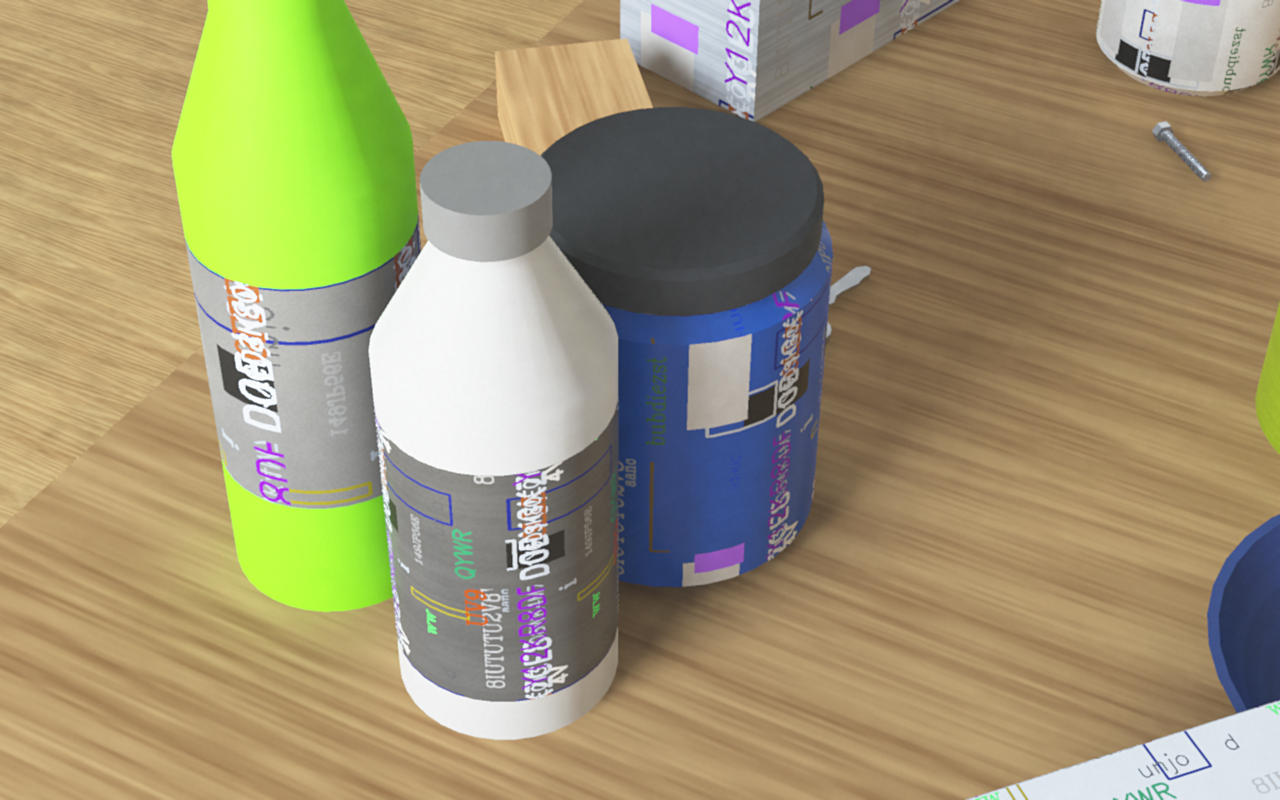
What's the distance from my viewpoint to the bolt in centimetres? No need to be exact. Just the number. 78
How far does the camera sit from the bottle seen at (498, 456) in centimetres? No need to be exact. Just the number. 49
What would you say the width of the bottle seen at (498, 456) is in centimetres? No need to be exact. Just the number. 6
